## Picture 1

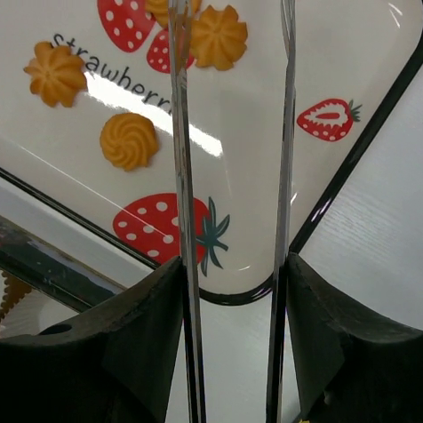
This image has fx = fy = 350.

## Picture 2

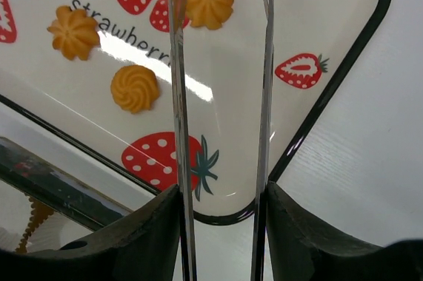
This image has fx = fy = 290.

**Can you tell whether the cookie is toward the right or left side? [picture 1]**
left

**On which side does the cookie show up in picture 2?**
left

